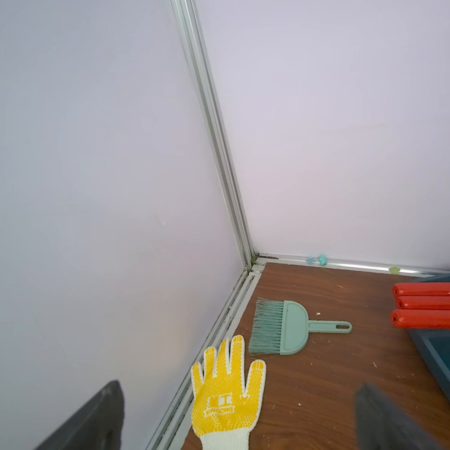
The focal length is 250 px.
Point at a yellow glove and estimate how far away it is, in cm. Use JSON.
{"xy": [226, 407], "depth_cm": 41.7}
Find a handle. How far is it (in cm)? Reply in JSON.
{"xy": [316, 325], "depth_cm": 49.4}
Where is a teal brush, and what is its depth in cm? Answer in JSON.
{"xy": [281, 324], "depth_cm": 51.6}
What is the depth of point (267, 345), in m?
0.49
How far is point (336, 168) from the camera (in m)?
0.50
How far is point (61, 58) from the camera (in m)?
0.29
